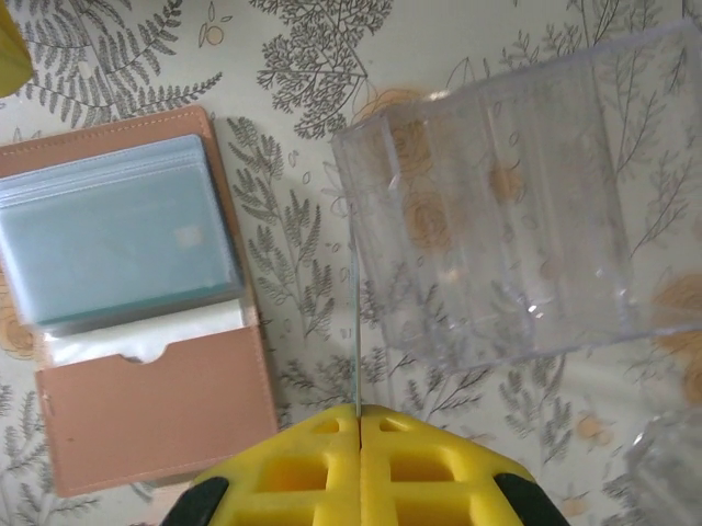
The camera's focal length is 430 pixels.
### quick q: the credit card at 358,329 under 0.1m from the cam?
No

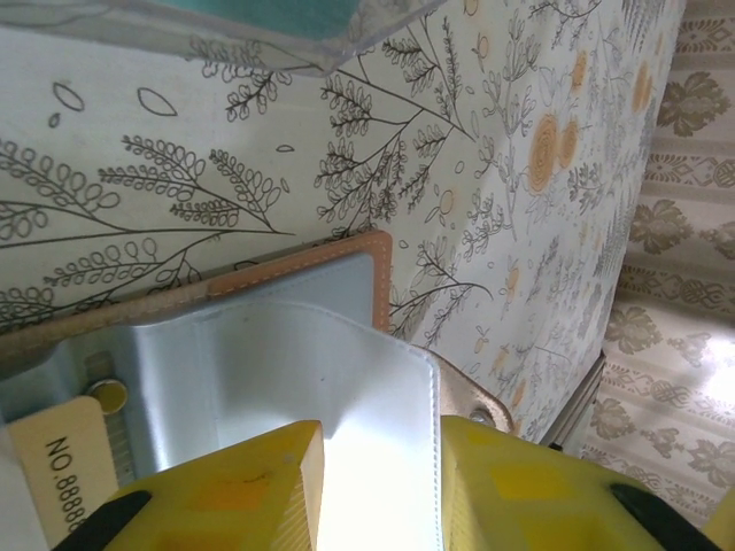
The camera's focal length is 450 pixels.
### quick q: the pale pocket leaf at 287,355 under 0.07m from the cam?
No

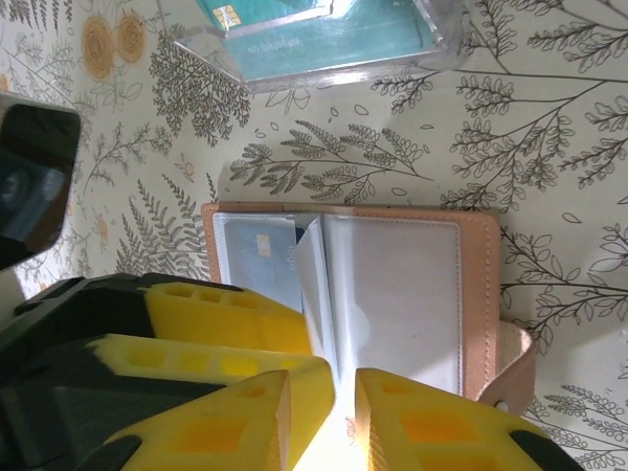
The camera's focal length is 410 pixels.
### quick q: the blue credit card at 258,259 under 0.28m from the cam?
Yes

